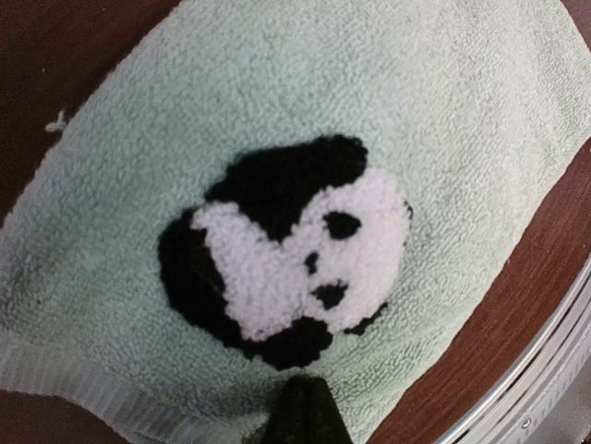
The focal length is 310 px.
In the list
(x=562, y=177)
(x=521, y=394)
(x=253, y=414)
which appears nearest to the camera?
(x=253, y=414)

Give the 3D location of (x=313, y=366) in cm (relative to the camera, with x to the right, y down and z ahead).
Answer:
(0.3, 3.9, 8.3)

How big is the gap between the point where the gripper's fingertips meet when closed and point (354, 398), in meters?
0.016

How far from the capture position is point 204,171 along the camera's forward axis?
0.209 feet

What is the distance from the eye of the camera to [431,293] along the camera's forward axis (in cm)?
9.1

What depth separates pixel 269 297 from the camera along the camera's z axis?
0.071 metres

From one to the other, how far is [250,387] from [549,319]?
0.192 m

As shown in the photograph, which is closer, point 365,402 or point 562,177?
point 365,402

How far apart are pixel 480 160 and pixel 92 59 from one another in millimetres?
121

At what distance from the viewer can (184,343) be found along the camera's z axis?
69mm

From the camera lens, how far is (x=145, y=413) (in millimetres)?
67

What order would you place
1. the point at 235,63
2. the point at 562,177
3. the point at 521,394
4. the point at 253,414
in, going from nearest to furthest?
the point at 235,63 < the point at 253,414 < the point at 562,177 < the point at 521,394

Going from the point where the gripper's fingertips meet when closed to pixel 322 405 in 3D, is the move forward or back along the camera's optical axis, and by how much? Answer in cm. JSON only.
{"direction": "back", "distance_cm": 1.9}

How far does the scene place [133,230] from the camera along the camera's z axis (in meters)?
0.061

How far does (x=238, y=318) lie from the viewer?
0.233 feet

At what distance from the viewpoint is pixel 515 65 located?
0.304ft

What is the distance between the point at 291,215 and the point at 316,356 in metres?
0.041

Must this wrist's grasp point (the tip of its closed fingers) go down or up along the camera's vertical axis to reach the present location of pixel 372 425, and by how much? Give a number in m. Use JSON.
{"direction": "down", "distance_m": 0.022}

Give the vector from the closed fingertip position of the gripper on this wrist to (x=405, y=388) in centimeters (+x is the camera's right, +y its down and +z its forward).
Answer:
(3.8, 0.6, 1.0)

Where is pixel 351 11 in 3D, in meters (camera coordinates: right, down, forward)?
(0.013, -0.057, 0.067)

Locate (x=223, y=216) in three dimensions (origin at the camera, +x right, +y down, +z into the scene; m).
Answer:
(-0.017, -0.003, 0.065)

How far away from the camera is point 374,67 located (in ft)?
0.235

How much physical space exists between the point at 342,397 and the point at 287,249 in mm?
56

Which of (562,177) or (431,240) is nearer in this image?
(431,240)

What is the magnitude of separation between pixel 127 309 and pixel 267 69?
6.3cm
